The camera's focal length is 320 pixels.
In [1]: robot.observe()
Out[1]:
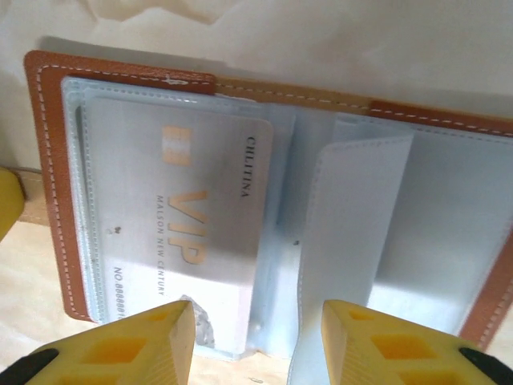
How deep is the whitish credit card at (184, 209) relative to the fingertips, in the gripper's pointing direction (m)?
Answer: 0.018m
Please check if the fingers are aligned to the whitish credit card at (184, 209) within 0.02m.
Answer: No
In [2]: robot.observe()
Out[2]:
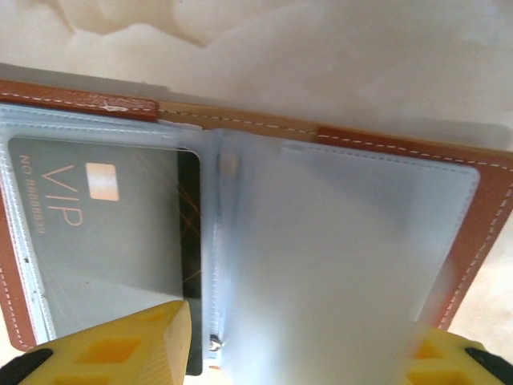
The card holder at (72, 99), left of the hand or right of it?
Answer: Left
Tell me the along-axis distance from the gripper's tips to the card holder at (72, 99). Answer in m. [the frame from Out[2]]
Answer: 0.021m
